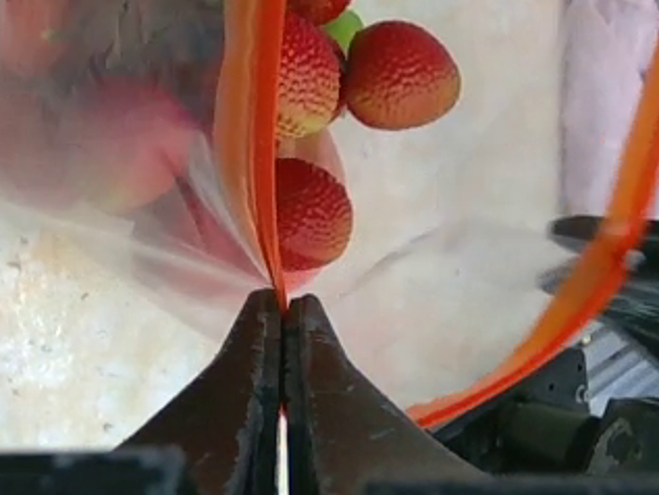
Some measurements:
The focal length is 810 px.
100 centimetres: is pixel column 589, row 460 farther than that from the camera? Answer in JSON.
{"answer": false}

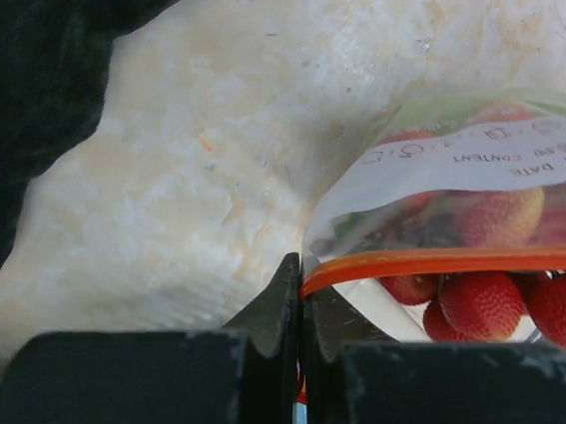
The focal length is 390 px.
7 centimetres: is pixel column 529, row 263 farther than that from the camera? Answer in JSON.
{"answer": true}

